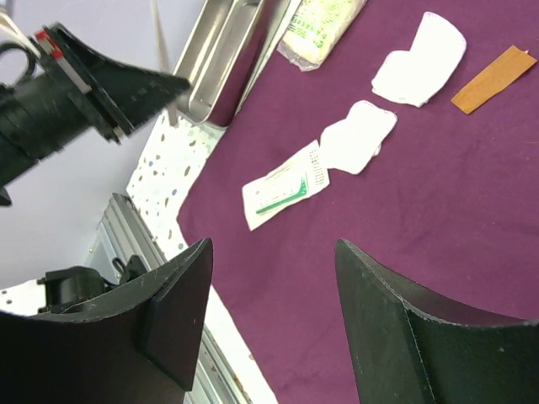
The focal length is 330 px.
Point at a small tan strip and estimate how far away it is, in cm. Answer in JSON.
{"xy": [514, 62], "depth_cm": 25.5}
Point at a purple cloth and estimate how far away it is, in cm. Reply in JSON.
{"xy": [442, 208], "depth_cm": 27.2}
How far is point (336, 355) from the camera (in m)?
0.308
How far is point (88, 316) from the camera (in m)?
0.063
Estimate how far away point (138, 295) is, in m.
0.083
